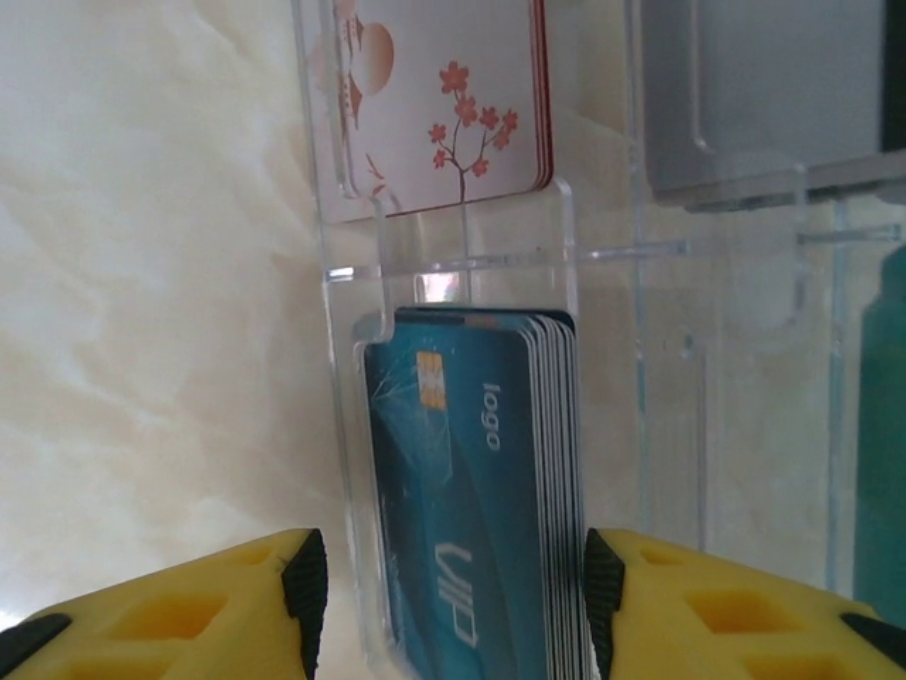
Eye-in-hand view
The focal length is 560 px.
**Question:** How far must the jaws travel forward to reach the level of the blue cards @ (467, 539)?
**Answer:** The blue cards @ (467, 539): 1.0 cm.

